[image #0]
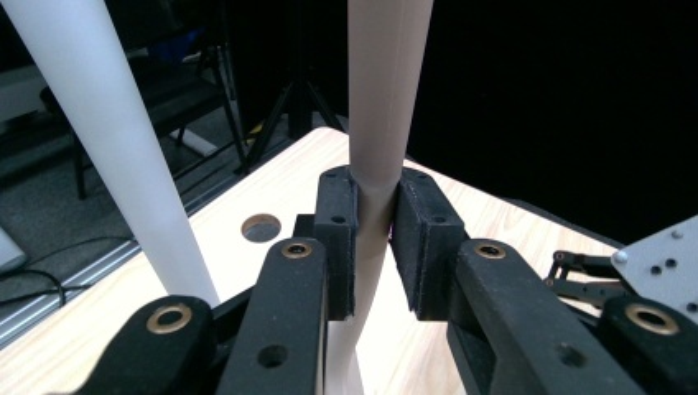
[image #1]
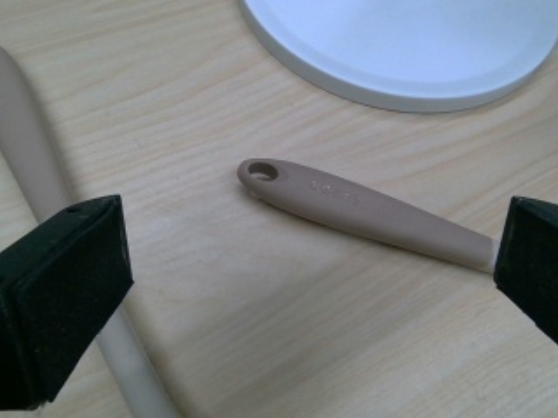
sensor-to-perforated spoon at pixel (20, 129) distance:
0.17 meters
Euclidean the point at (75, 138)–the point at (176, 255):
0.08 meters
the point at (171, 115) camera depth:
0.20 meters
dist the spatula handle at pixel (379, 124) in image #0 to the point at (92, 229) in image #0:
1.46 meters
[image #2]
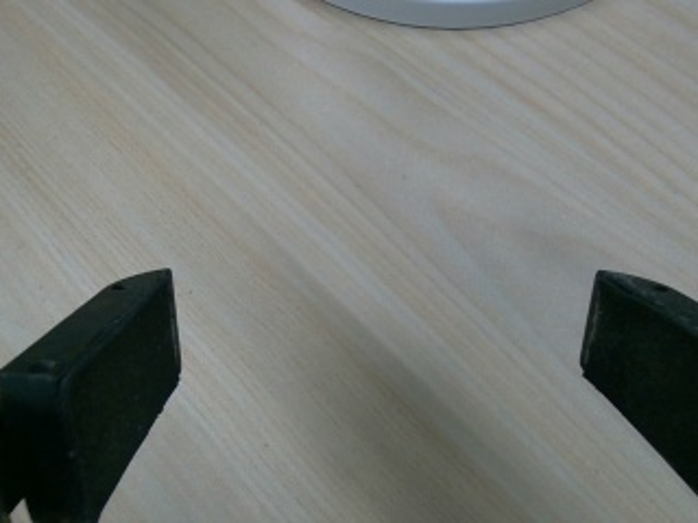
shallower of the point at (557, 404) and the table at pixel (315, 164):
the point at (557, 404)
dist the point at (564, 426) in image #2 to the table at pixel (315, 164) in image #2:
0.11 meters
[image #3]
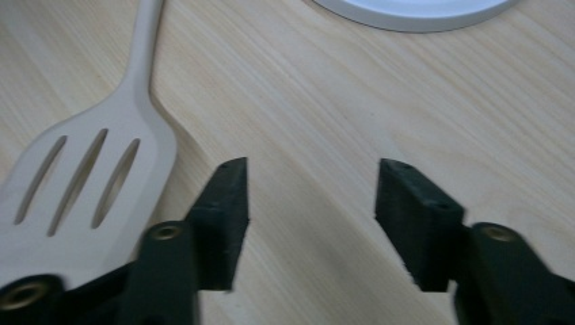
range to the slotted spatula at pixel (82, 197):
0.13 meters
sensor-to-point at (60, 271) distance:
0.11 meters
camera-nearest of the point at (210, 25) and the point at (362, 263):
the point at (362, 263)
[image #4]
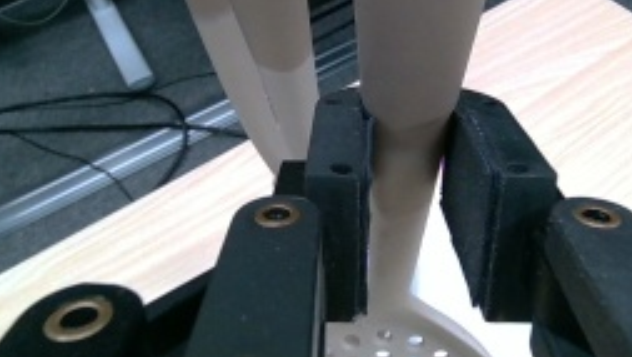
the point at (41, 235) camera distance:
1.24 meters
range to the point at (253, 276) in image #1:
0.17 meters
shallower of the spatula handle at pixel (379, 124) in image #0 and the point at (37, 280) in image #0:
the spatula handle at pixel (379, 124) in image #0
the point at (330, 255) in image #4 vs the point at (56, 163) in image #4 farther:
the point at (56, 163) in image #4
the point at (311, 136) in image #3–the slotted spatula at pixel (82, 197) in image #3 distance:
0.12 meters
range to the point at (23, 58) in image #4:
1.58 meters
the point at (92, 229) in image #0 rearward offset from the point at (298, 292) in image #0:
1.17 meters
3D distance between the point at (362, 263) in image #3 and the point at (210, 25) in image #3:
0.17 meters
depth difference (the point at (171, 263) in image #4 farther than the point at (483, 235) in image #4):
0.36 meters
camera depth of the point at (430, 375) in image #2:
0.15 meters
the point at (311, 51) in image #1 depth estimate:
0.21 meters
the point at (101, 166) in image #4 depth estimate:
1.33 meters
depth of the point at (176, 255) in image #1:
0.17 meters
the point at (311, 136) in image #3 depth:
0.17 meters
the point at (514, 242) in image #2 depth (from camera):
0.16 meters
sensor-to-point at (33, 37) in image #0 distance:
0.08 meters
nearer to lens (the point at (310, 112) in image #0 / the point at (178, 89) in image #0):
the point at (178, 89) in image #0
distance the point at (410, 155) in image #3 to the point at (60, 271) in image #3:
0.17 meters
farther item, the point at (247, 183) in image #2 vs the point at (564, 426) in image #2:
the point at (247, 183) in image #2
